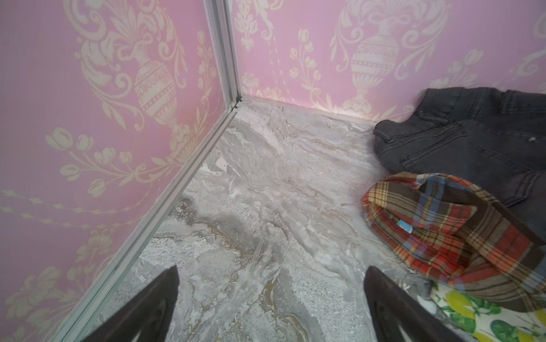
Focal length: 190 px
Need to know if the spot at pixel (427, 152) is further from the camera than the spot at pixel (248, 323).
Yes.
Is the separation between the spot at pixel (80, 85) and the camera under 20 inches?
Yes.
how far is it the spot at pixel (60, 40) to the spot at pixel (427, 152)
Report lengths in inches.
About 19.8 inches, straight-line.
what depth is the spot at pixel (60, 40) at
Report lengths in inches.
I'd estimate 7.8 inches.
